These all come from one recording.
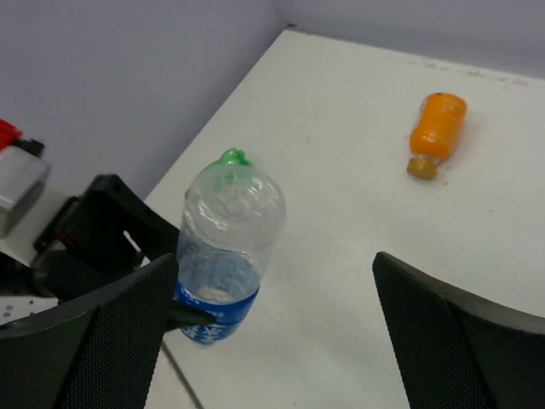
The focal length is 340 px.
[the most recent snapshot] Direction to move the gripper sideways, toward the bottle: right.
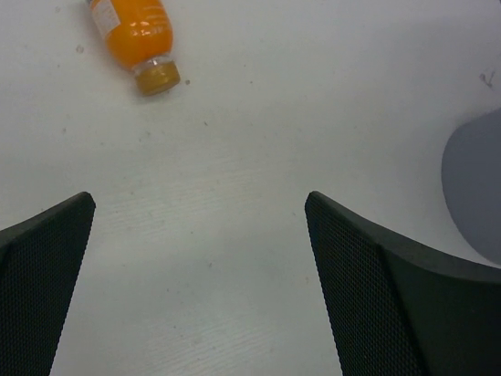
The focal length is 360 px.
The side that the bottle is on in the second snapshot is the left.
